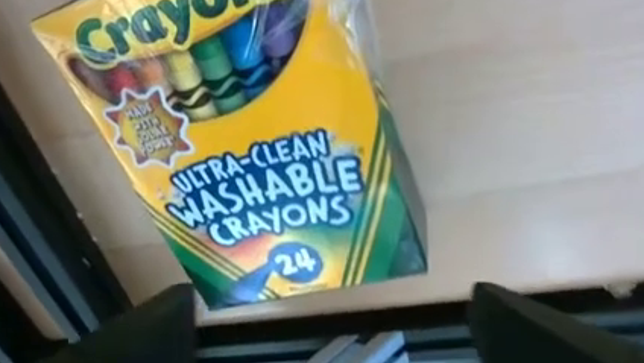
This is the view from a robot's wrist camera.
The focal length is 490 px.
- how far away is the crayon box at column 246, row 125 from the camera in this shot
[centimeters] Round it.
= 12
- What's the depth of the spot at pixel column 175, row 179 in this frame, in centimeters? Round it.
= 13
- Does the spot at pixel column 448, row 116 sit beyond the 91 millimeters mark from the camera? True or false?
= true
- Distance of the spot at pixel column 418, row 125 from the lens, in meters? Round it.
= 0.15
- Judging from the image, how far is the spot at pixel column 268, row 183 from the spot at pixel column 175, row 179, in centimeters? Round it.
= 3
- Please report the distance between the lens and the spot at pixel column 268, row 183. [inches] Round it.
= 5
